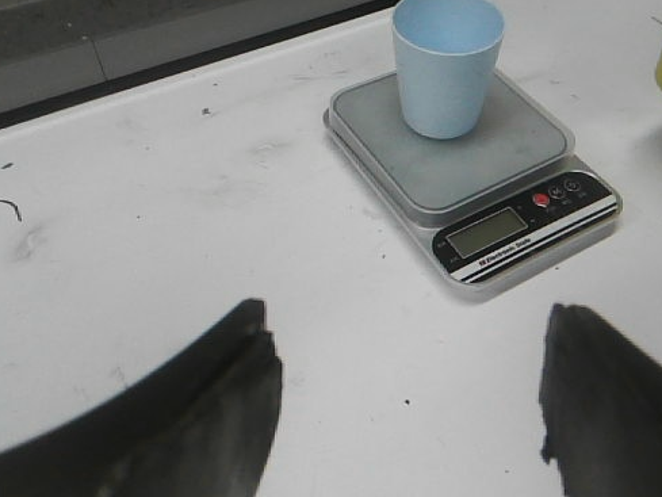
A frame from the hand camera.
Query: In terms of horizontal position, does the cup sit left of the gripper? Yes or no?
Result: no
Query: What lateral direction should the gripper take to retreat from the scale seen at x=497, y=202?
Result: left
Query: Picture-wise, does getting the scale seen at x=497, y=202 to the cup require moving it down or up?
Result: up
